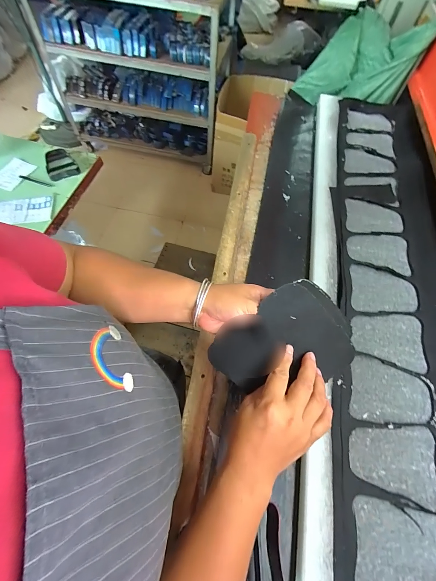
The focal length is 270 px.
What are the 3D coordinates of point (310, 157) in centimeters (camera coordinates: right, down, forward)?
(28.5, -41.2, 82.7)

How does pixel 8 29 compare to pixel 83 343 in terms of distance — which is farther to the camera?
pixel 8 29

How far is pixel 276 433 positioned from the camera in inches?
11.13

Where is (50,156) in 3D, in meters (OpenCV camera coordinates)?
(-0.634, -0.512, 1.038)

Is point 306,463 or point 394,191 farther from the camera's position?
point 394,191

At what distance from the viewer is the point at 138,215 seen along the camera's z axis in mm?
1899

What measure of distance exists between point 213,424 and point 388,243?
1.801 feet

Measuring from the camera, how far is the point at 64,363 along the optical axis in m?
0.215

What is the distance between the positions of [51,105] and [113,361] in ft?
8.029

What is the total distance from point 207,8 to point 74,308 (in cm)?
170.1

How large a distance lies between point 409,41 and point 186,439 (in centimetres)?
127.1

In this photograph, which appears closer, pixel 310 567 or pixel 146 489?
pixel 146 489

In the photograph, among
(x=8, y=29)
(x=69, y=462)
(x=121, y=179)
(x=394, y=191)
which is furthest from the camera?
(x=121, y=179)

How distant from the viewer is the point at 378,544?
0.377 m

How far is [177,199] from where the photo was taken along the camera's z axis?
7.361ft

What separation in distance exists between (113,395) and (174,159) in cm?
215.3

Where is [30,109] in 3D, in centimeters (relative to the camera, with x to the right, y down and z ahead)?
(-141.5, -137.1, 206.1)

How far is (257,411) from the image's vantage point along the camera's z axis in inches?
11.51

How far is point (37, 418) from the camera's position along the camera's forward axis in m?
0.181

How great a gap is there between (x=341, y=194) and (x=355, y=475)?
61.7 cm

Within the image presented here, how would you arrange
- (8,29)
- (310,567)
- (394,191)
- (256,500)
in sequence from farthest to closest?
(8,29), (394,191), (310,567), (256,500)

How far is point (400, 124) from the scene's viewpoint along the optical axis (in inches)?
33.67

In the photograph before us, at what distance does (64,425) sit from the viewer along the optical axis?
195 millimetres
